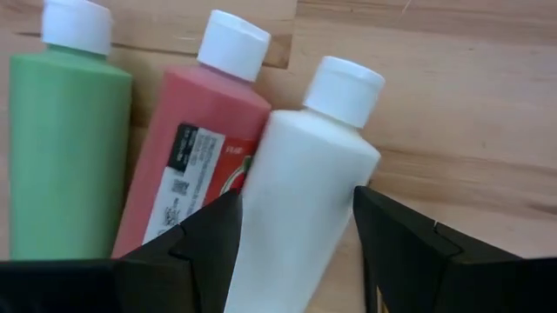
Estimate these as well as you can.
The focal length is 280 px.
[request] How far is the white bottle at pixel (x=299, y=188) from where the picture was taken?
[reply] 109 mm
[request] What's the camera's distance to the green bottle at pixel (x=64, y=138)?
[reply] 127 mm
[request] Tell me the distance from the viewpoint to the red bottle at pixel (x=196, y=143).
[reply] 112 mm
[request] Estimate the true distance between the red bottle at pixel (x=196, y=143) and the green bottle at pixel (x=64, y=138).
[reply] 66 mm
